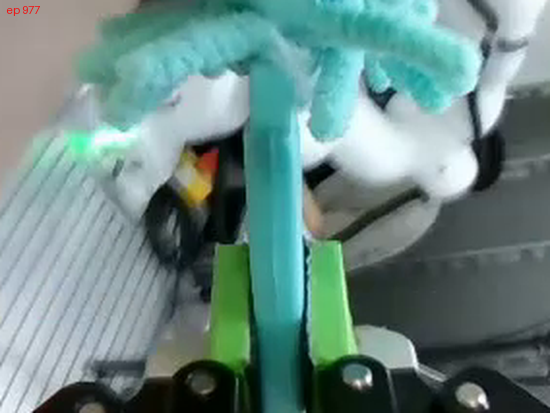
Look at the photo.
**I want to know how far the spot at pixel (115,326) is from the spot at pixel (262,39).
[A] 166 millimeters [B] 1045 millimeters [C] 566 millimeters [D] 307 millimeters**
[B]

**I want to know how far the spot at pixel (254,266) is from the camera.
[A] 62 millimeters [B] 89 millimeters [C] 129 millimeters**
[C]

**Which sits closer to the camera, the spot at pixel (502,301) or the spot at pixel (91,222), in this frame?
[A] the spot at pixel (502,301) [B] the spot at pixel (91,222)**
[B]

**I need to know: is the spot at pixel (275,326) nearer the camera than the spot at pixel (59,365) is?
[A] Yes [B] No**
[A]

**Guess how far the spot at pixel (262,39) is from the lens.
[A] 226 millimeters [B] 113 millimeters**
[B]

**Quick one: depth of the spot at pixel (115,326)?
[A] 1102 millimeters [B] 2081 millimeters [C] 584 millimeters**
[A]

